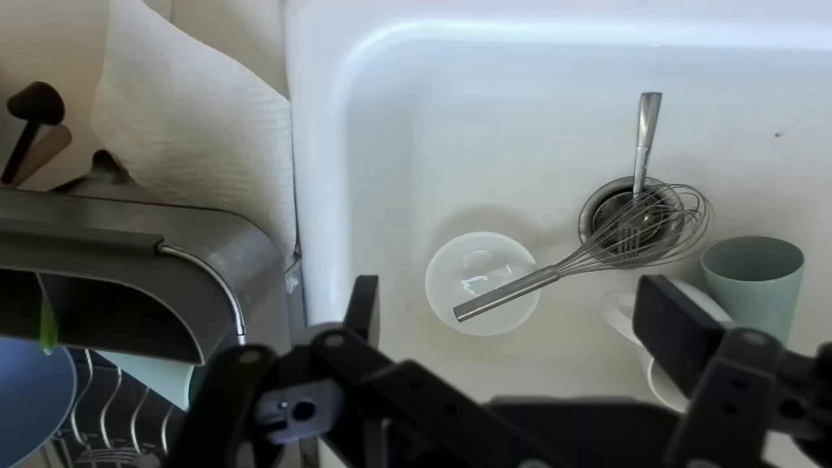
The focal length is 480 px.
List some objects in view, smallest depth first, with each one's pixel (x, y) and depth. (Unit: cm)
- grey utensil holder: [171, 282], 27.9 cm
- white paper towel: [190, 123], 37.4 cm
- blue plate: [38, 390], 42.1 cm
- black ladle: [38, 104], 45.6 cm
- metal dish rack: [114, 418], 49.1 cm
- light green cup: [756, 280], 50.5 cm
- metal whisk: [661, 223], 53.3 cm
- metal fork: [630, 233], 54.3 cm
- white bowl: [470, 265], 57.6 cm

